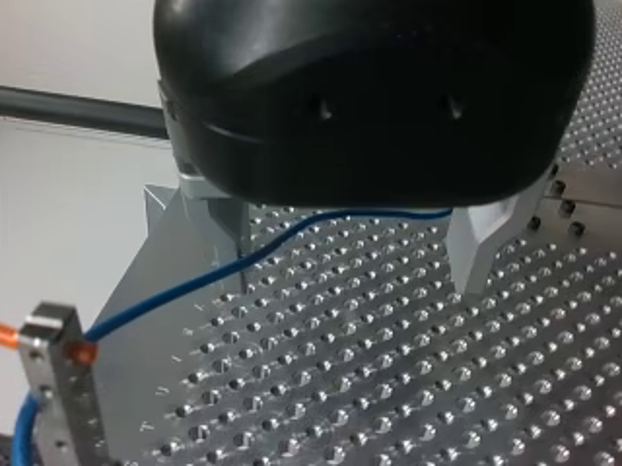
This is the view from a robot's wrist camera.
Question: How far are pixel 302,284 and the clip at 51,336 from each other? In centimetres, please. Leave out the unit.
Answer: 27.2

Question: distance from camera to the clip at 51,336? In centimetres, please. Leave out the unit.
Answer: 7.8

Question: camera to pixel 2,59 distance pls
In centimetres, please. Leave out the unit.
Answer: 175.8

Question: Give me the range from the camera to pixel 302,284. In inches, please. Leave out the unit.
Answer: 13.7

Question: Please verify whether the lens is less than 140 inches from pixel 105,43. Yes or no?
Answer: Yes

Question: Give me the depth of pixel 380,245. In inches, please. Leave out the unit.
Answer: 15.2

